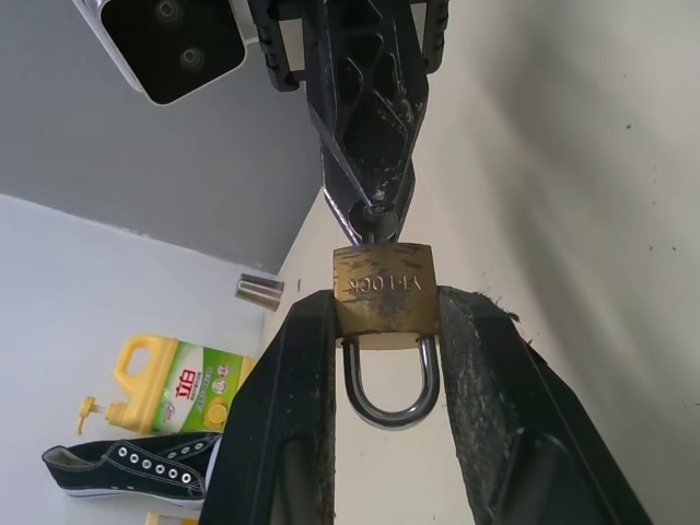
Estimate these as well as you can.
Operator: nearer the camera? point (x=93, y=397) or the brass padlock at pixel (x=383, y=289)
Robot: brass padlock at pixel (x=383, y=289)
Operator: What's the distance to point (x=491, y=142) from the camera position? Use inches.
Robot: 9.8
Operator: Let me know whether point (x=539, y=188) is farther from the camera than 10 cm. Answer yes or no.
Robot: yes
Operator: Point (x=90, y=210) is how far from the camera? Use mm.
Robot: 808
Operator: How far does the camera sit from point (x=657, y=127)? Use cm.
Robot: 14.7
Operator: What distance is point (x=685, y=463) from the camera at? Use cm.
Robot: 11.1
